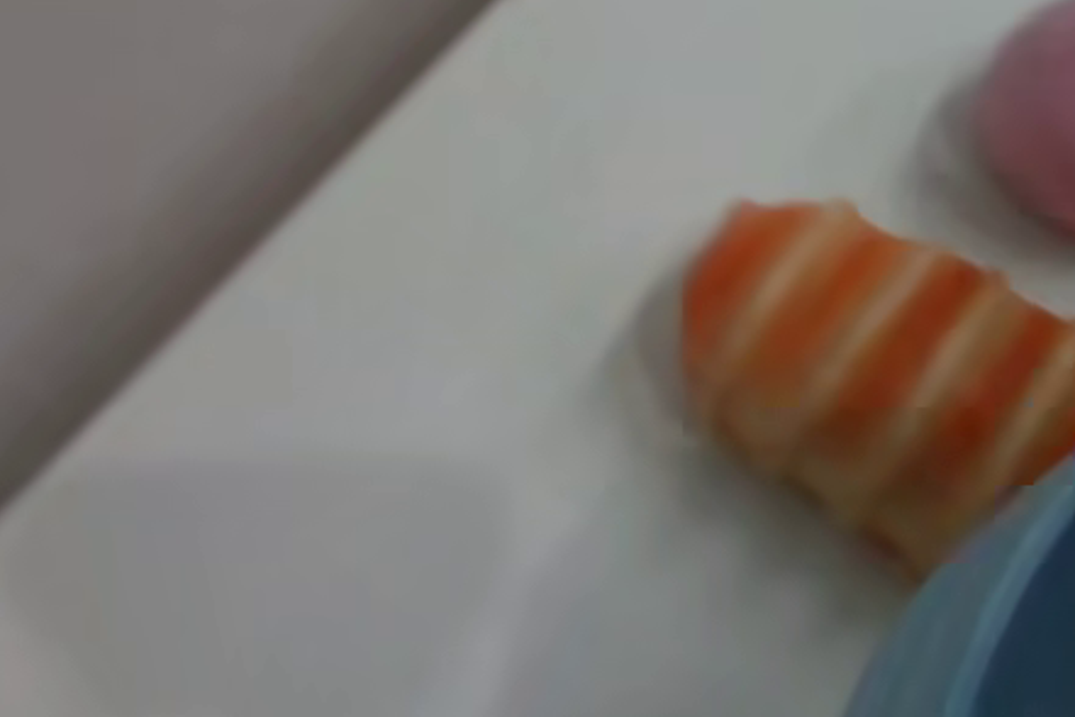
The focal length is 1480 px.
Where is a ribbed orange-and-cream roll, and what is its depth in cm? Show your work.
Position in the image: (869, 364)
Edges: (832, 512), (967, 261)
Size in pixels = sqrt((967 - 832)^2 + (512 - 261)^2) = 285 px
Real size: about 5.9 cm
Depth = focal length * real size / size in pixels = 1480 * 5.9 / 285 = 30.6 cm
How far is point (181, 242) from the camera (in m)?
0.381
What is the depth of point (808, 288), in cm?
30.6
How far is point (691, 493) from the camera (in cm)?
32.3
